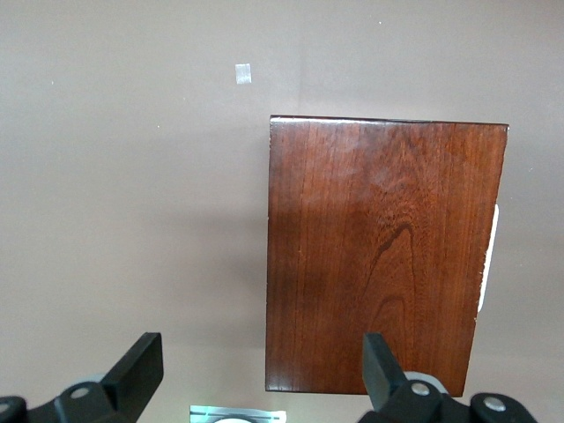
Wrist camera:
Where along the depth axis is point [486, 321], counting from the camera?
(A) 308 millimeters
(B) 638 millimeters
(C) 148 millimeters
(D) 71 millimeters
B

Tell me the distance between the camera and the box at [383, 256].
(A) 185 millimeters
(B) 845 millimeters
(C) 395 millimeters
C

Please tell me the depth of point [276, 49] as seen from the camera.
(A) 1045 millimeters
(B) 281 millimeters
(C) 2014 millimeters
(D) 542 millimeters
D

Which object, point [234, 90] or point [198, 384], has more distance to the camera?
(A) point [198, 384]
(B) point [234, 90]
A

